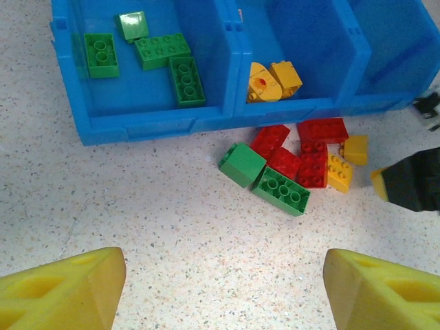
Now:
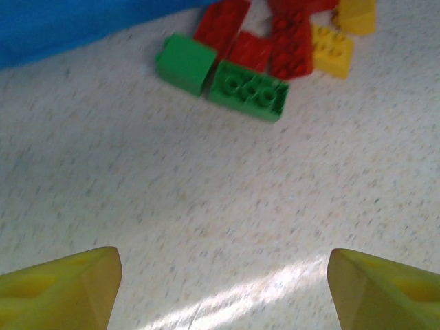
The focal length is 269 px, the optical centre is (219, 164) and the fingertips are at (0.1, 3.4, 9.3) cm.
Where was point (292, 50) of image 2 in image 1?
[315, 169]
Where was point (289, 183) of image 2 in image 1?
[300, 265]
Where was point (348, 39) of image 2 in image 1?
[350, 167]
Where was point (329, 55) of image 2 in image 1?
[337, 175]
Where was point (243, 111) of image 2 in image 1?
[273, 204]
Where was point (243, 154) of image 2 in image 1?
[270, 236]
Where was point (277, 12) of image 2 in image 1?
[305, 139]
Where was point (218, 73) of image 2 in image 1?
[264, 175]
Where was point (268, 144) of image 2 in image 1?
[288, 231]
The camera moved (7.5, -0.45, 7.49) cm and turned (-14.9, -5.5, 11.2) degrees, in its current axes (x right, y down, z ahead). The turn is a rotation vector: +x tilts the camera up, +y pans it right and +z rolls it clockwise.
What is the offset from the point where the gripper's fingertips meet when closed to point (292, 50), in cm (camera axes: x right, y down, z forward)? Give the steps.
Same point in image 1: (315, 169)
Lens distortion: small
Without the rotation = (315, 169) rotated by (14.9, 5.5, -11.2) degrees = (342, 74)
Shift in x = 342 − 292 = 50 px
Pixels from centre = 342 − 219 = 123 px
Depth = (focal length × move right − pixels from centre × move ahead) / shift = (269 × 7.5 − 123 × 7.49) / 50 = (2017.5 − 921.27) / 50 = 1096.23 / 50 = 21.9 cm
Right of the camera = (x − centre x) × depth / focal length = (292 − 219) × 21.9 / 269 = 5.9 cm
Down from the camera = (y − centre y) × depth / focal length = (50 − 164) × 21.9 / 269 = -9.3 cm
From the fingertips = (right, down, depth) − fingertips = (5.9, -9.3, 21.9) − (0.1, 3.4, 9.3) = (5.8, -12.7, 12.6) cm
Is that point where the fingertips would close? no
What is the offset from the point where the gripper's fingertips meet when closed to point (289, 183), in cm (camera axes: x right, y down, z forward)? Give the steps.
Same point in image 1: (300, 265)
Lens distortion: small
Without the rotation = (300, 265) rotated by (14.9, 5.5, -11.2) degrees = (335, 174)
Shift in x = 335 − 289 = 46 px
Pixels from centre = 335 − 219 = 116 px
Depth = (focal length × move right − pixels from centre × move ahead) / shift = (269 × 7.5 − 116 × 7.49) / 46 = (2017.5 − 868.84) / 46 = 1148.66 / 46 = 25.0 cm
Right of the camera = (x − centre x) × depth / focal length = (289 − 219) × 25.0 / 269 = 6.5 cm
Down from the camera = (y − centre y) × depth / focal length = (183 − 164) × 25.0 / 269 = 1.8 cm
From the fingertips = (right, down, depth) − fingertips = (6.5, 1.8, 25.0) − (0.1, 3.4, 9.3) = (6.4, -1.6, 15.7) cm
Is that point where the fingertips would close? no
